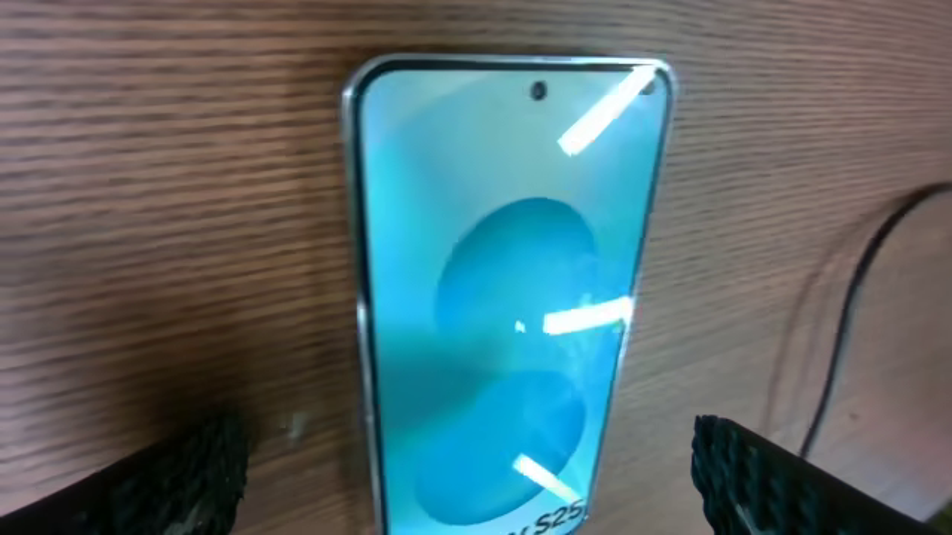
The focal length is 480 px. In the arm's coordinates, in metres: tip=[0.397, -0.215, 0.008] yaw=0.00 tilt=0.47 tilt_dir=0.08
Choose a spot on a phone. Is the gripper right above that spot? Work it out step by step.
Phone: pixel (507, 143)
Spot straight below the gripper: (438, 388)
Error right in the image ≈ 0.015 m
Error up in the image ≈ 0.054 m
Image right, in the arm's axes = (cos(yaw), sin(yaw)) = (cos(0.00), sin(0.00)) = (1.000, 0.000)
Image up, in the arm's axes = (-sin(yaw), cos(yaw)) = (0.000, 1.000)
Move = error right * image right + error up * image up = 0.015 * (1.000, 0.000) + 0.054 * (0.000, 1.000) = (0.015, 0.054) m
Goal = tip + move = (0.397, -0.215) + (0.015, 0.054) = (0.412, -0.161) m
Distance to move = sqrt(0.015^2 + 0.054^2) = 0.056 m
Lined up (within 0.02 m)? 0.056 >= 0.02, so no
